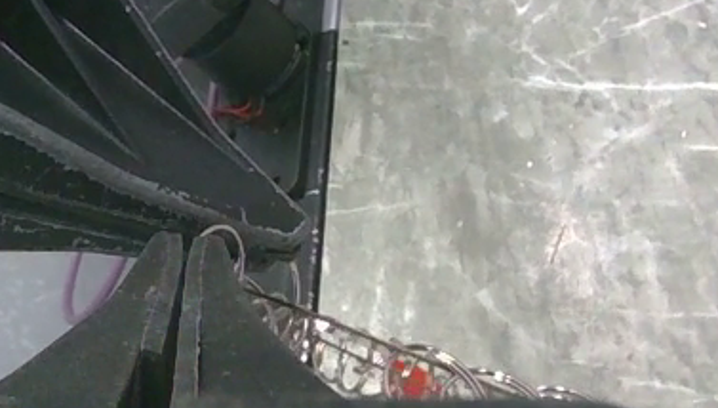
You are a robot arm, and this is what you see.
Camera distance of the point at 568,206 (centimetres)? 40.3
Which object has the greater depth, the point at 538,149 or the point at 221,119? point at 221,119
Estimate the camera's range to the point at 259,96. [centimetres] 51.6
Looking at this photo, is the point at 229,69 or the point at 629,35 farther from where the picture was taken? point at 229,69
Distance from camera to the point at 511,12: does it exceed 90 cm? no
